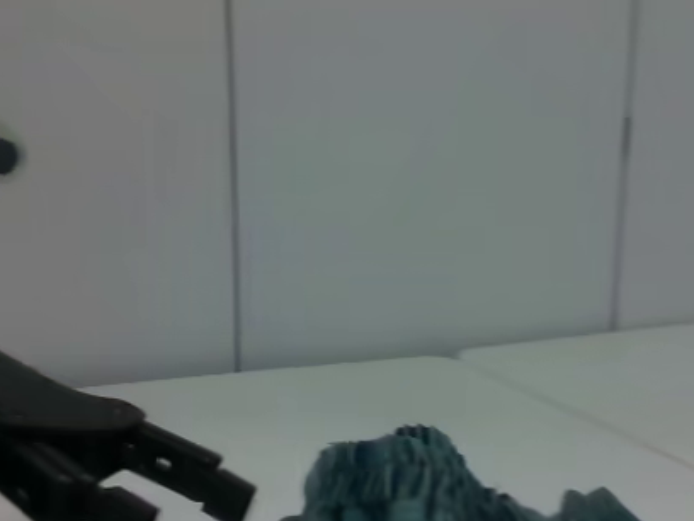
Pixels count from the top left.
From the camera's viewpoint, the farther of the spot at pixel <455, 326> and the spot at pixel <194, 167> is the spot at pixel <455, 326>.
Measured from the camera, the closer of the spot at pixel <400, 446> and the spot at pixel <543, 200> is the spot at pixel <400, 446>.
The spot at pixel <89, 351> appears at a camera distance of 80.4 cm.
Looking through the camera, the spot at pixel <308, 373> is about 84.1 cm away.
The distance from the camera to the spot at pixel <186, 103> is 79.3 cm.
